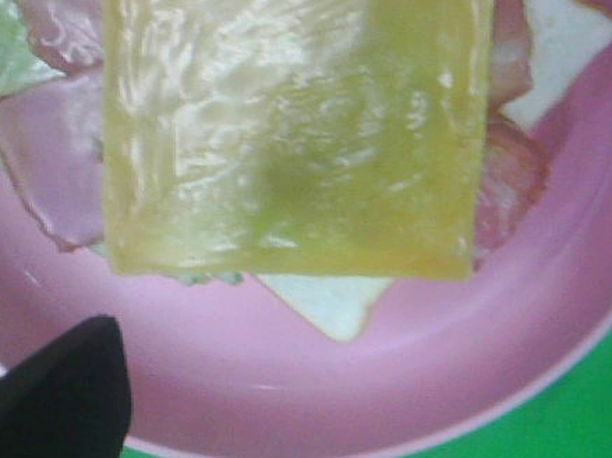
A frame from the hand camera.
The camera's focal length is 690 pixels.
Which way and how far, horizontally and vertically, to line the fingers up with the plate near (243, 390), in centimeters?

left by 4 / down by 6

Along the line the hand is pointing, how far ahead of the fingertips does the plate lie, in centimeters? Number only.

6

